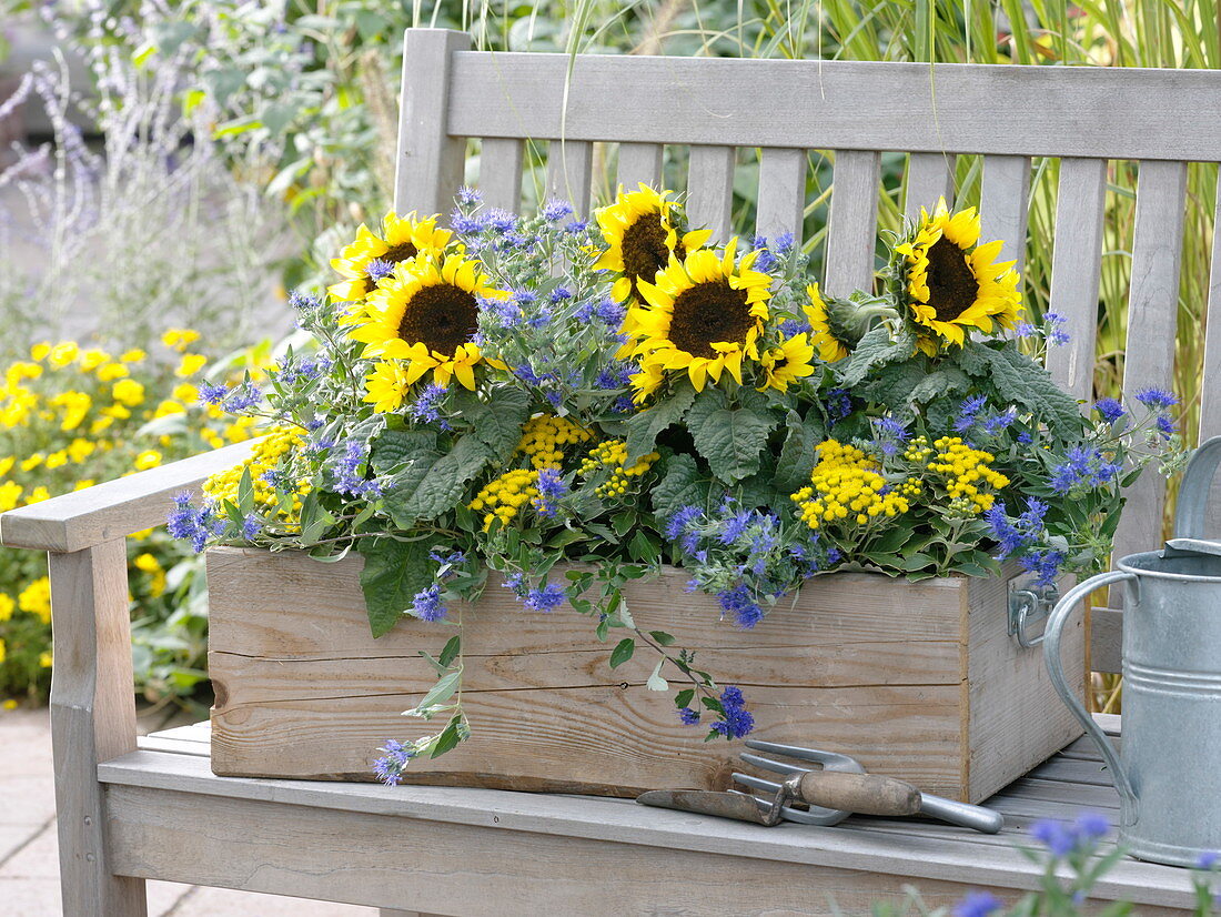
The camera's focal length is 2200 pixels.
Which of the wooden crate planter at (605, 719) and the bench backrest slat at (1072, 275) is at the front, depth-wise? Should be the wooden crate planter.
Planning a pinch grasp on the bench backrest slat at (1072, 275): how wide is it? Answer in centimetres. Probably around 4.1cm.
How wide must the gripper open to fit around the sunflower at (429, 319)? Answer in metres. I'd put it at 0.113m.
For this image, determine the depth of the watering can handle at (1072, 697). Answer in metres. Looks like 1.638m.
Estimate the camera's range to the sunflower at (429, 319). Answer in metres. 1.734m.
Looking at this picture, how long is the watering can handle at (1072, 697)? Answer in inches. It comes to about 7.0in.
